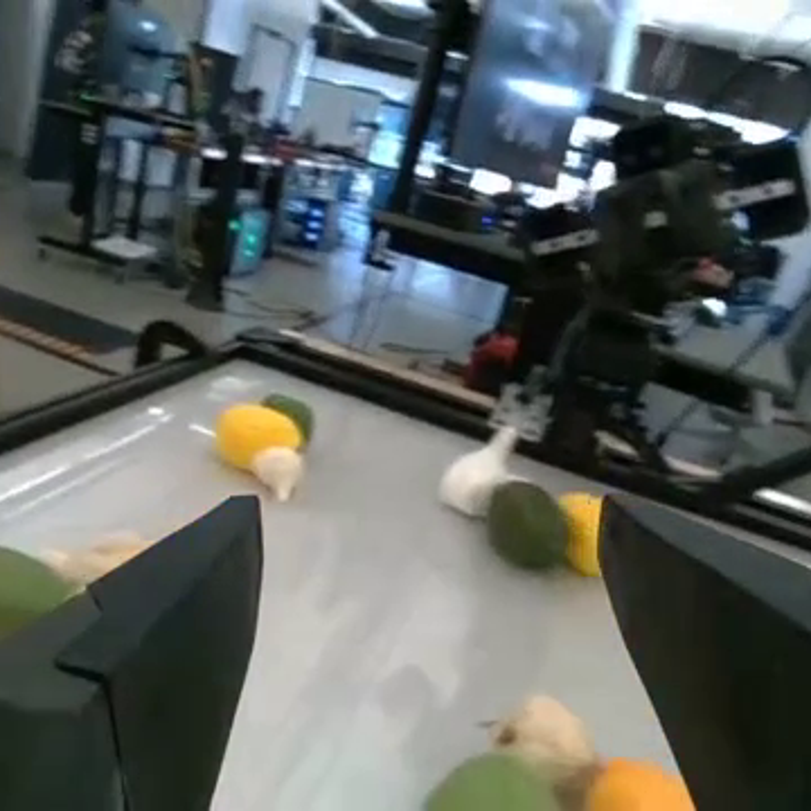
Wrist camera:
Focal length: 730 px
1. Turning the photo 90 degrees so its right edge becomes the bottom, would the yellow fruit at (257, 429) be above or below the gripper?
Above.
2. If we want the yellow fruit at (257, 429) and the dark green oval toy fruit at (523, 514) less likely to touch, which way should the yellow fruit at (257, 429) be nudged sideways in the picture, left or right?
Left.
